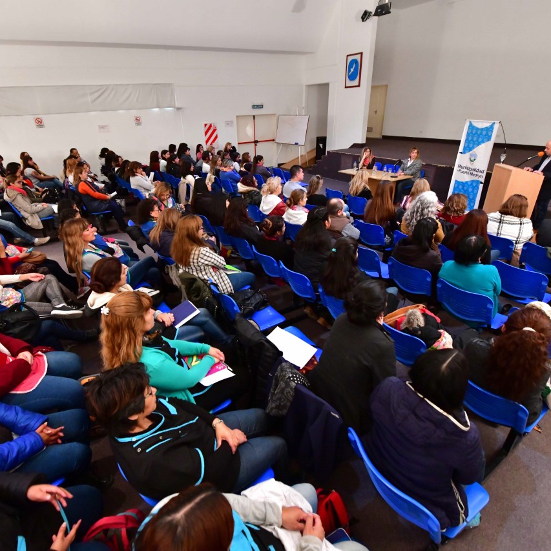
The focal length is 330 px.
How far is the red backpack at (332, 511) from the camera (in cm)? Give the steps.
Edges: (330, 490), (330, 533)
Actual span ~ 20.4 cm
Span in the image = 533 - 490 = 43 px
Depth = focal length * actual span / span in the image = 330 * 20.4 / 43 = 156.6 cm
